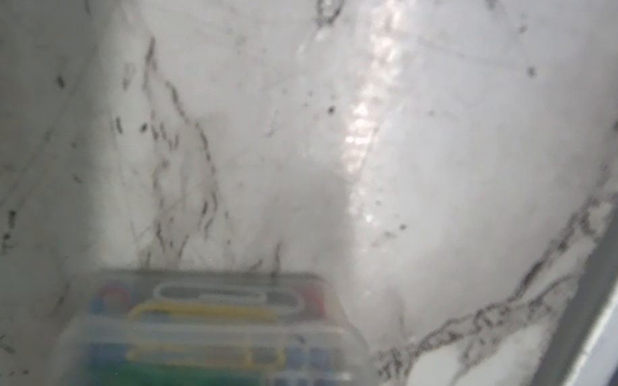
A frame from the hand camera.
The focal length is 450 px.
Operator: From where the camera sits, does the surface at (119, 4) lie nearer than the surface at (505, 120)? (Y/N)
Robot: Y.
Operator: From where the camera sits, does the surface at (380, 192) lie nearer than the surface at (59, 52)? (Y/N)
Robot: N.
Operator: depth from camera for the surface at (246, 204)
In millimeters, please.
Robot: 81 mm.
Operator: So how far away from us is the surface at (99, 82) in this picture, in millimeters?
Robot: 67 mm.
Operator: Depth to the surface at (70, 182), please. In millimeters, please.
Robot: 71 mm.
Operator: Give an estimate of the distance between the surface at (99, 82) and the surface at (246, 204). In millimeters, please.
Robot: 32 mm.
